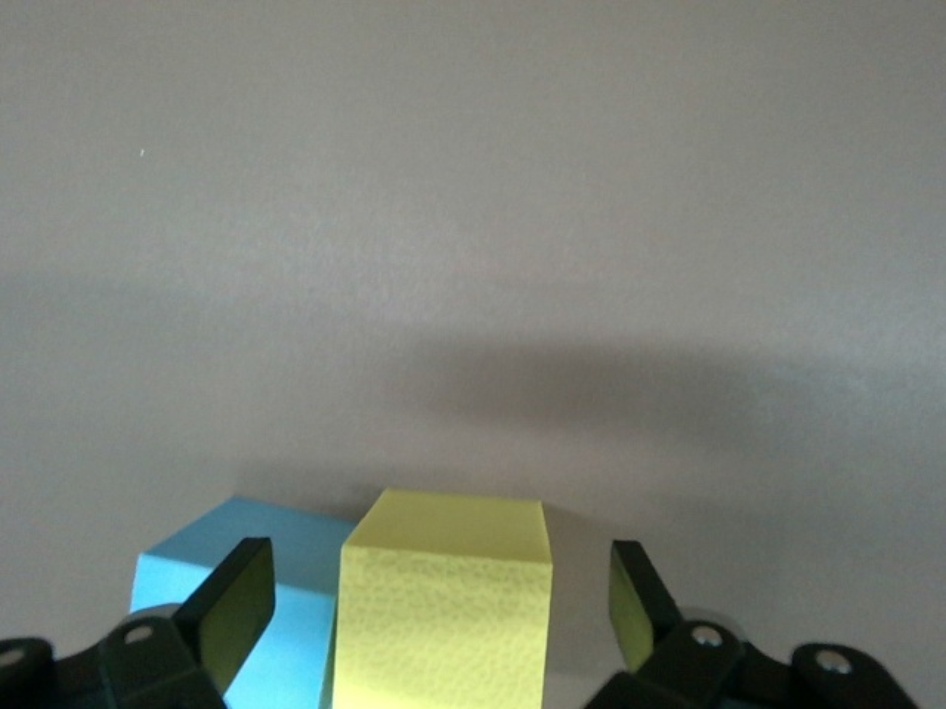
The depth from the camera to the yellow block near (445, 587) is 6 inches.
